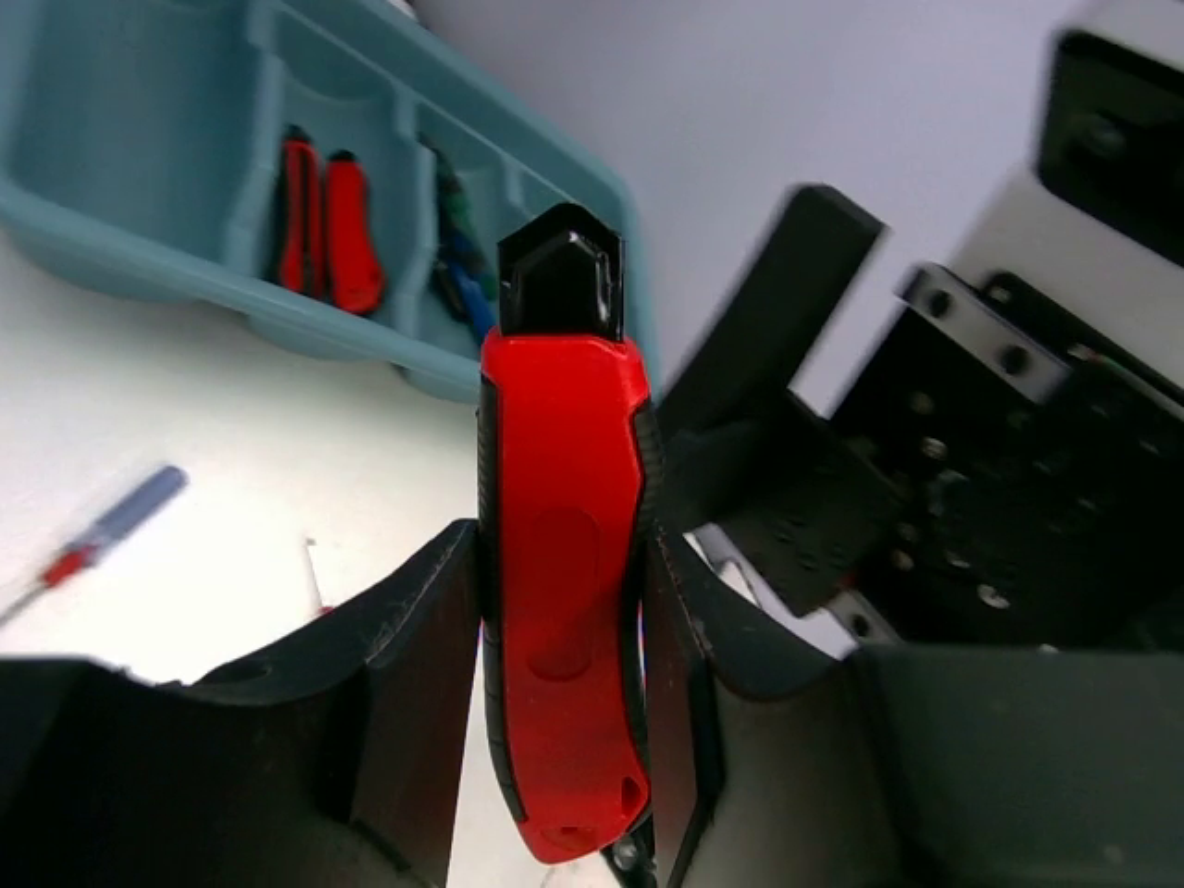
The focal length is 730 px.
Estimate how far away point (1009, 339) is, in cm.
14.8
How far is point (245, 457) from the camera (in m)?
0.44
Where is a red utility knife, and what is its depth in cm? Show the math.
Location: (568, 430)
Opposite edges: (481, 533), (646, 533)
Size in pixels = 646 - 481 = 165 px
Physical size ≈ 2.8 cm
Distance = focal length * physical size / size in pixels = 730 * 2.8 / 165 = 12.4 cm
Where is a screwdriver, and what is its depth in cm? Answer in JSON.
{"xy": [145, 500], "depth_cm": 38.3}
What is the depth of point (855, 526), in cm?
17.9
